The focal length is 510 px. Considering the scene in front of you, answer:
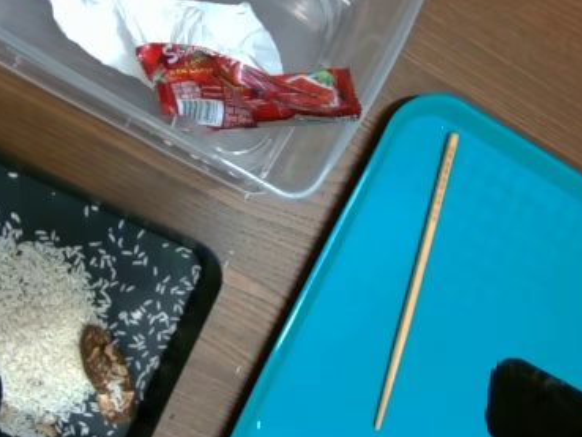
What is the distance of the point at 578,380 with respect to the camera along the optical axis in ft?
1.530

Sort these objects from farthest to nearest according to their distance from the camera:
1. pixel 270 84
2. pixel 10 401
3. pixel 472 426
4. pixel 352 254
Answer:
pixel 472 426 → pixel 352 254 → pixel 10 401 → pixel 270 84

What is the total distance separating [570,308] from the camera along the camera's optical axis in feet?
1.513

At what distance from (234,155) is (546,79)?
11.00 inches

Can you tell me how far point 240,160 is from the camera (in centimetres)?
37.6

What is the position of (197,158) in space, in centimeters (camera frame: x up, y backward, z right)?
(4.4, -36.7, -6.8)

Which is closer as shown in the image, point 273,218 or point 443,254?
point 273,218

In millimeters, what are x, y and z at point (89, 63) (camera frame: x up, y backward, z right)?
(108, -343, -141)

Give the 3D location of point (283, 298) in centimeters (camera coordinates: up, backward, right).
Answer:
(-6.0, -39.3, -0.7)

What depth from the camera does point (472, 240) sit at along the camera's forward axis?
433 mm

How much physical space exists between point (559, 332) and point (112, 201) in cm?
38.4

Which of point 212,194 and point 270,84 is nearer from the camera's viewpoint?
point 270,84

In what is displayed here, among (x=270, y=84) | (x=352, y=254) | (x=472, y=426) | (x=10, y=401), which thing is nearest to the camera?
(x=270, y=84)

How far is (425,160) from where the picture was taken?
0.418 m

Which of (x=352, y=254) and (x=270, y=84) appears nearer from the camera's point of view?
(x=270, y=84)

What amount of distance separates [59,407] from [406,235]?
0.939 ft

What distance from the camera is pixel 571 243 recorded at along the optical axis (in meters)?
0.459

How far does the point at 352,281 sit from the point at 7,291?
0.250m

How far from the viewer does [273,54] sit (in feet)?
1.151

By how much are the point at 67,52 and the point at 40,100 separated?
38 mm

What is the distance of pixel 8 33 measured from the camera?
302 millimetres

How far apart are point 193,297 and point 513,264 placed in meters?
0.266

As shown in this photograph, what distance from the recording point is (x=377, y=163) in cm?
40.0
